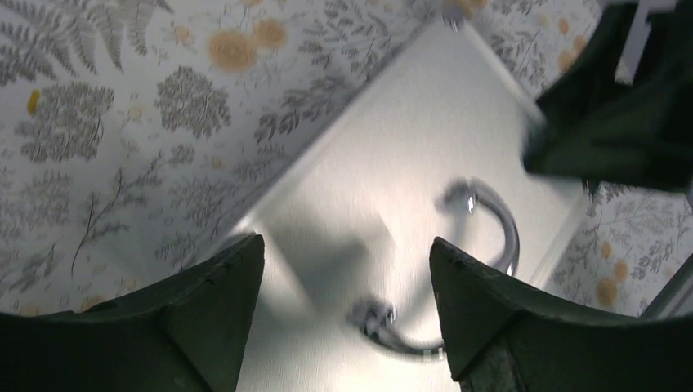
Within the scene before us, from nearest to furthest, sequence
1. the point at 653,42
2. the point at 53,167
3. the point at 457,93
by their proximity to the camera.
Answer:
1. the point at 457,93
2. the point at 653,42
3. the point at 53,167

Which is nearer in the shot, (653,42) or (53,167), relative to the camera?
(653,42)

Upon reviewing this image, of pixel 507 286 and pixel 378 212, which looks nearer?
pixel 507 286

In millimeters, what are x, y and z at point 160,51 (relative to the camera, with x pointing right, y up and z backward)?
(-159, 125, -295)

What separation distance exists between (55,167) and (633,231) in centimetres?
66.9

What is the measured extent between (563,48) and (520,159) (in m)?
0.364

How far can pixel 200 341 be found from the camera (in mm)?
89

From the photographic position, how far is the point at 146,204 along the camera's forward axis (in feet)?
0.928

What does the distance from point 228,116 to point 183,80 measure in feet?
0.153

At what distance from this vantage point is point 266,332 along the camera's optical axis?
0.500 feet

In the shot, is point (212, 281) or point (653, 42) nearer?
point (212, 281)

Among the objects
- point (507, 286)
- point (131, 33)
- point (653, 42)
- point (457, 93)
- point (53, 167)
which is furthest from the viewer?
point (131, 33)

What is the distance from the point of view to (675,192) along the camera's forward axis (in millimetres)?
195

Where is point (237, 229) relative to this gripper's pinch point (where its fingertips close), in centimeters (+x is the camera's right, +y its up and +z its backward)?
(-4.6, 0.6, -0.2)

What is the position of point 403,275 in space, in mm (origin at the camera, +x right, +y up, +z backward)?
(28, -38, -177)

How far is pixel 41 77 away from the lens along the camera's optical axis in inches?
10.40

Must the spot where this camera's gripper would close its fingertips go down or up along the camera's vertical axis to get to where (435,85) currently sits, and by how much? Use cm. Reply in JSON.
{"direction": "up", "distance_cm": 8.1}

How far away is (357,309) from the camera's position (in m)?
0.168

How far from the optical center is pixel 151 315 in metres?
0.067

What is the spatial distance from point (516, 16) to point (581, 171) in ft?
1.079

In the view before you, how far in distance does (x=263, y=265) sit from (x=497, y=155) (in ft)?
0.474

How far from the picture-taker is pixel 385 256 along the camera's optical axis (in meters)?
0.175

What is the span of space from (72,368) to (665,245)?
2.258ft

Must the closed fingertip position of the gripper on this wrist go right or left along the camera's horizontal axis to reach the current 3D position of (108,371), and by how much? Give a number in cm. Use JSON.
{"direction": "left", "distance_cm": 3.7}

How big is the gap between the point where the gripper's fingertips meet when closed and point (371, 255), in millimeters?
28

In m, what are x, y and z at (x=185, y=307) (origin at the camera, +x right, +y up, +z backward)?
(-0.037, -0.025, -0.081)

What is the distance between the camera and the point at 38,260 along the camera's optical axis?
0.838 ft
